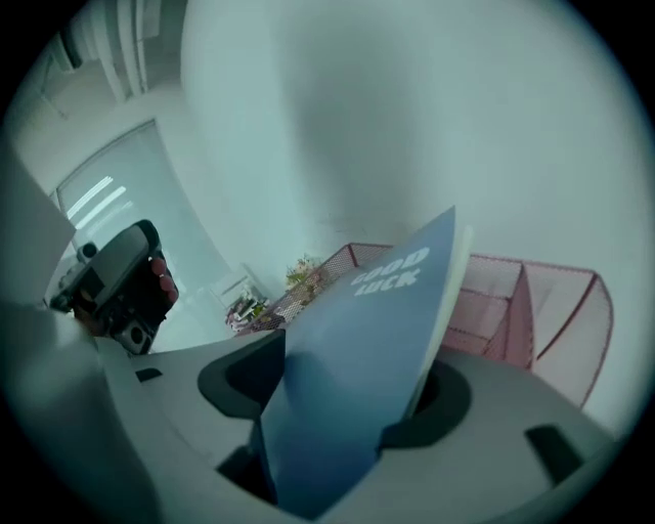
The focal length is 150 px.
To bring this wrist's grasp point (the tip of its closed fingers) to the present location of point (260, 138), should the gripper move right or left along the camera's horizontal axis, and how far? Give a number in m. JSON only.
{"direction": "left", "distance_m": 0.174}

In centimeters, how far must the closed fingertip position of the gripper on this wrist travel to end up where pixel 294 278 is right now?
43.4

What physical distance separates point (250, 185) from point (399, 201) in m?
0.507

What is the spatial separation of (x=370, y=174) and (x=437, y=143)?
0.356 feet

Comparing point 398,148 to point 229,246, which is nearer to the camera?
point 398,148

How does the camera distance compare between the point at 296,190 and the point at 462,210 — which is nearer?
the point at 462,210

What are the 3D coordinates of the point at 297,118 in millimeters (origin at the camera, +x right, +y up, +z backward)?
(-61, 274, -233)

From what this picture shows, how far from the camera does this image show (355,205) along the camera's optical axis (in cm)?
28.1

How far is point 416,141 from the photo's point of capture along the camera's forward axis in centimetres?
15.1

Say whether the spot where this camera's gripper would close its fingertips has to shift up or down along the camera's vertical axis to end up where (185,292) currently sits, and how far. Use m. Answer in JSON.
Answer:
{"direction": "down", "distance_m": 0.220}

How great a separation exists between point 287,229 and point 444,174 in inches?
17.89

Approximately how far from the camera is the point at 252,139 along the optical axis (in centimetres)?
34.9

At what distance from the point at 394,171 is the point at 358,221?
4.73 inches

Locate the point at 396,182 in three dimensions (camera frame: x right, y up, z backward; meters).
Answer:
(0.101, 0.115, -0.205)

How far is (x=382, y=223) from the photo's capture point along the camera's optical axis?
26.5 centimetres

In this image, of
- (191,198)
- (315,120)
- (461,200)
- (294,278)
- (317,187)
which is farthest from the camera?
(191,198)

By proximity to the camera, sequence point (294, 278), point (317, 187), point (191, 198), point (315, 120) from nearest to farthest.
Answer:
point (315, 120) < point (317, 187) < point (294, 278) < point (191, 198)

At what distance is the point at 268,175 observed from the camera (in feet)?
1.306

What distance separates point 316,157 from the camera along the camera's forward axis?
0.269m

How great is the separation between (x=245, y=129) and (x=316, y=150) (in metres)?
0.295

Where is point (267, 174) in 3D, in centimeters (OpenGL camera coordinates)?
(-17.7, 24.8, -39.8)

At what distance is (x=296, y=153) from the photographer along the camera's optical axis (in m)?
0.292

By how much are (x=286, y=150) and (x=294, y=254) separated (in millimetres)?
359

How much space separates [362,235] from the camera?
0.312 meters

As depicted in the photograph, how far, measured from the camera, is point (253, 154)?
0.383 m

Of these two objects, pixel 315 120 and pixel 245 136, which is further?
pixel 245 136

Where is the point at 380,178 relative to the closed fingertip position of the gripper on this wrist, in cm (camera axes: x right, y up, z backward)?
(8.7, 18.0, -11.2)
